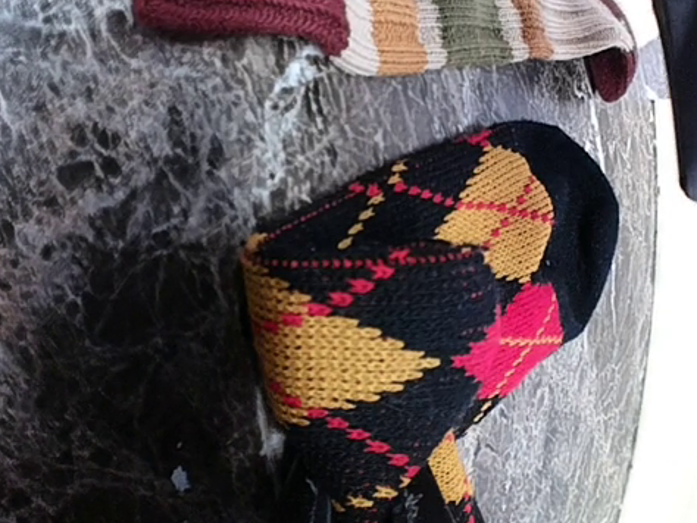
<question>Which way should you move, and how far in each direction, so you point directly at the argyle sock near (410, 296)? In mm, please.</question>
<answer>8 millimeters to the right, 47 millimeters up</answer>
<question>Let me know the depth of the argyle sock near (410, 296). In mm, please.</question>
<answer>Roughly 71 millimeters</answer>
